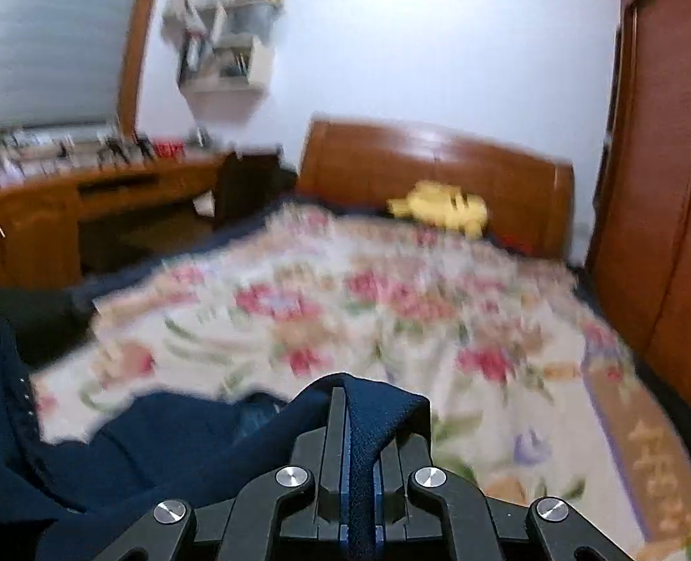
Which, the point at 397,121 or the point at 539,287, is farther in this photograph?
the point at 397,121

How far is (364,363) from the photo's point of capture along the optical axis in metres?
0.75

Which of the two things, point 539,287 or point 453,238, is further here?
point 453,238

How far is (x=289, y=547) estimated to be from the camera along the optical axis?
65 millimetres

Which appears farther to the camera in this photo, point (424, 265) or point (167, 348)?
point (424, 265)

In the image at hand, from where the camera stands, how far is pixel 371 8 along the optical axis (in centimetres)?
183.4

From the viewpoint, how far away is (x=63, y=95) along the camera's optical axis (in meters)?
1.52

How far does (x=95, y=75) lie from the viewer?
1.67 m

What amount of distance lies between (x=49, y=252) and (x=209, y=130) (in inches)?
51.27

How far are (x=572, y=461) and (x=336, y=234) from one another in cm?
141.0

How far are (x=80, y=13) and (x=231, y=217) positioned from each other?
1.47m

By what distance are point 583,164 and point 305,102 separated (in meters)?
1.50

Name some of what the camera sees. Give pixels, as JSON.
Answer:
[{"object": "jacket", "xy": [157, 459]}]

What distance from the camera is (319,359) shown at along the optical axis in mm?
747

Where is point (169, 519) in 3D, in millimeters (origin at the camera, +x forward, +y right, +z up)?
(63, -35, -47)

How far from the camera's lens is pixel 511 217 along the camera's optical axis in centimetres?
182.1

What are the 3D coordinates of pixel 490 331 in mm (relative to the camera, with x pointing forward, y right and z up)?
(903, 343, -118)

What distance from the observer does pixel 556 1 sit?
153.4 cm
